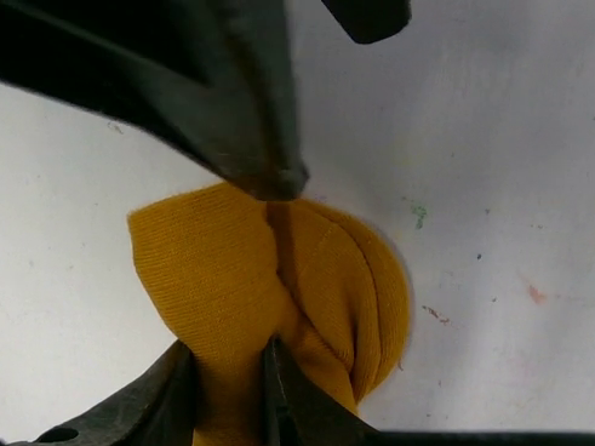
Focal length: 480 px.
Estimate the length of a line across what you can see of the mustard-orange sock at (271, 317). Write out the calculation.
True span ≈ 6.9 cm
Edges: (185, 344), (405, 275)
Span in pixels = √((405 - 185)² + (344 - 275)²) = 231 px
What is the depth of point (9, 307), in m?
0.218
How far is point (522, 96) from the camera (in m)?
0.121
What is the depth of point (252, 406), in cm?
13.3
